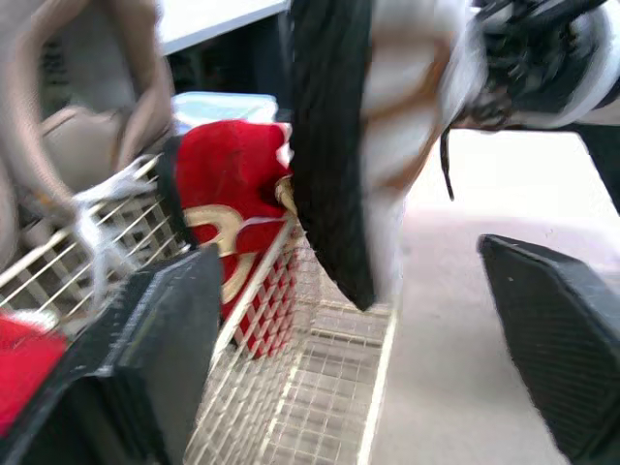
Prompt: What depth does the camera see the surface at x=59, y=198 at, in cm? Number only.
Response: 14.4

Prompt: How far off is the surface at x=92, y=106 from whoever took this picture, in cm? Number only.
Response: 20.2

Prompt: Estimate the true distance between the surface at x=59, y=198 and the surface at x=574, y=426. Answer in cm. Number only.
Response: 17.0

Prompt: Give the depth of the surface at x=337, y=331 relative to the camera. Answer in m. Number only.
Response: 0.312

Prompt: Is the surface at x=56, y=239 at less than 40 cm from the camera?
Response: Yes.

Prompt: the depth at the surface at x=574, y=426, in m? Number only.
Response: 0.066

